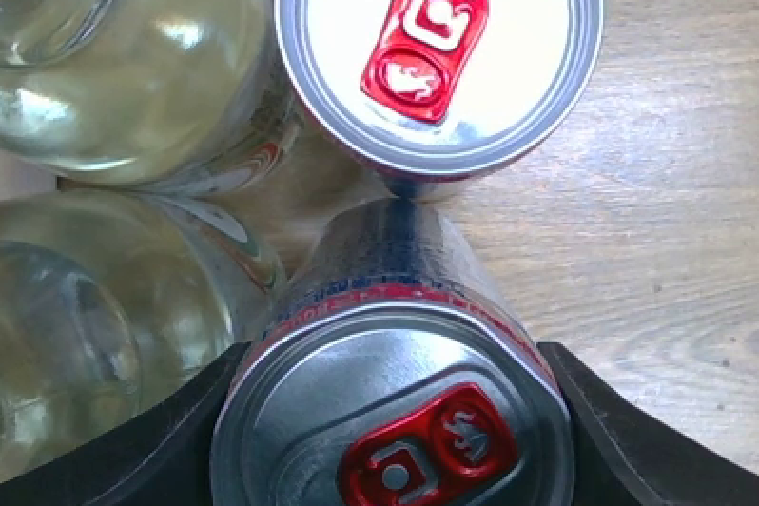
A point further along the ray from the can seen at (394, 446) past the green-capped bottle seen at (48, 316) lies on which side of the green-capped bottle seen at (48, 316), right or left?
Left
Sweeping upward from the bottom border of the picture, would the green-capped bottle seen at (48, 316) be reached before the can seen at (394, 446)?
No
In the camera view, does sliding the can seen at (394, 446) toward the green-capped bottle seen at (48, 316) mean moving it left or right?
Left
